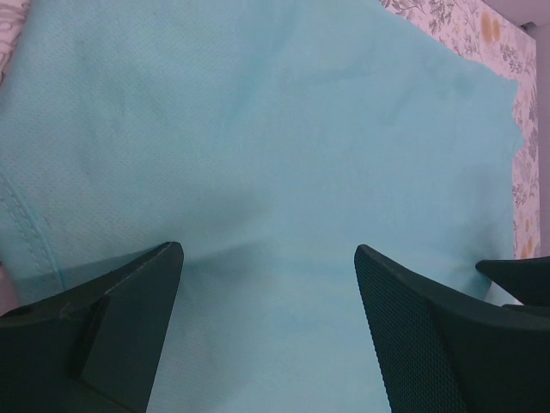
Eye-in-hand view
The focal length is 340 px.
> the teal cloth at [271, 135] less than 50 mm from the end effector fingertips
No.
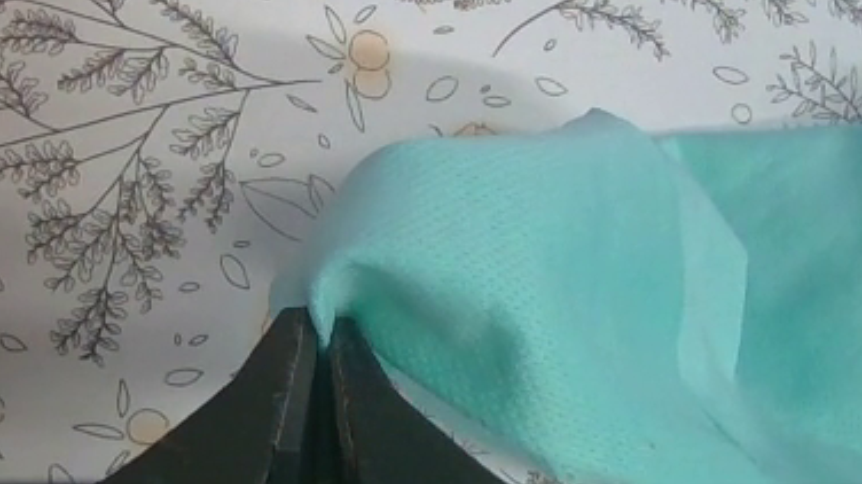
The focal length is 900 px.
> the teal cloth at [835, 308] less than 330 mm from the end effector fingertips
Yes.
